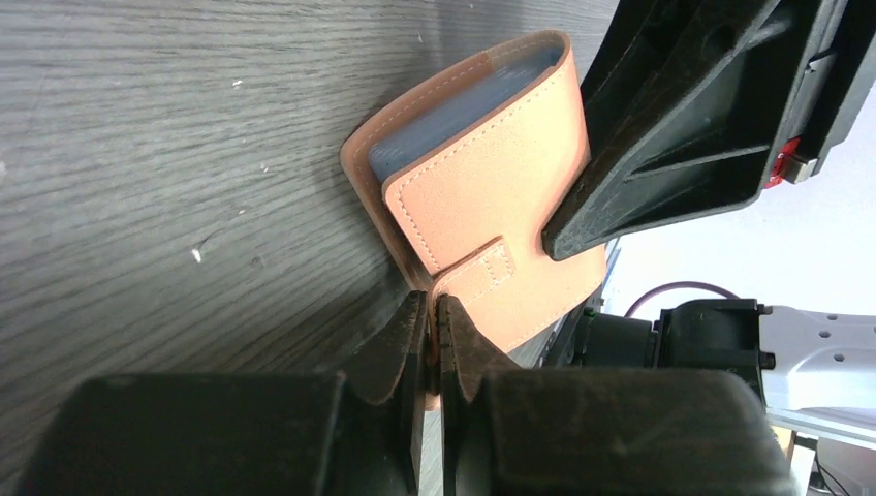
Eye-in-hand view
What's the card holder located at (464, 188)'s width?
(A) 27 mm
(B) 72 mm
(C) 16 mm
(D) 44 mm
(B) 72 mm

